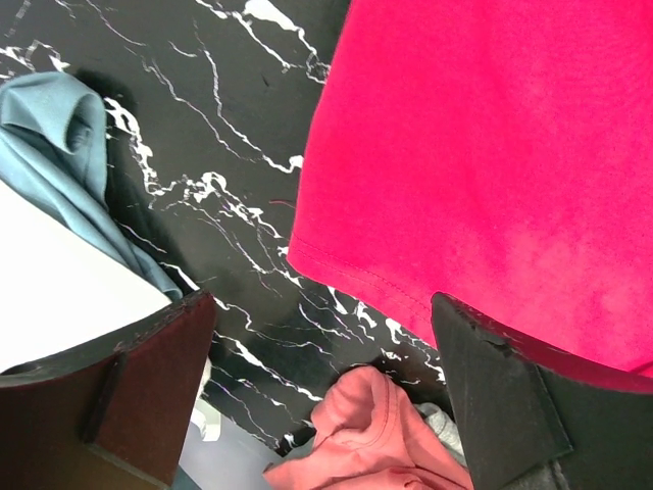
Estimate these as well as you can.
If the two vertical halves of the frame changed places, would the part of the fabric located at column 53, row 119 be found to the right of the centre line? -> yes
Pushing the cloth located at column 476, row 170 rightward: does that bring it nearer the image centre? -> no
Suppose you stand behind the camera facing the same way. Which shoulder, left or right, is the fabric located at column 53, row 119 closer to? -> left
